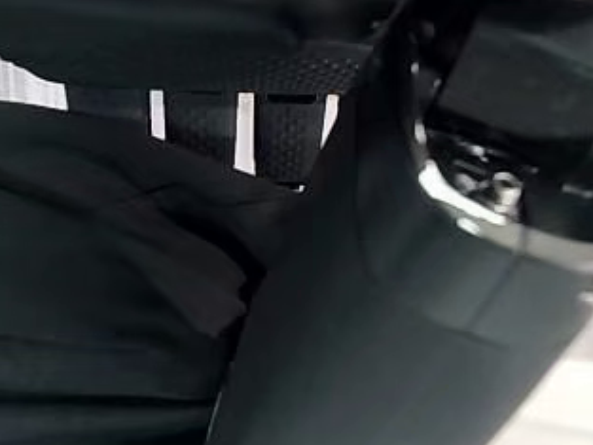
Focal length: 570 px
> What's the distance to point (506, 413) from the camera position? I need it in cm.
8.1 centimeters
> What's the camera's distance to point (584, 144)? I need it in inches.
2.7 inches
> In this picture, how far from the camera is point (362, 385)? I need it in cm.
7.7 centimeters
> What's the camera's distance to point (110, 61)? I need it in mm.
82 millimeters
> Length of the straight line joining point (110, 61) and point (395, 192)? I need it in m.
0.046 meters
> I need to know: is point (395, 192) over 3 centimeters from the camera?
yes
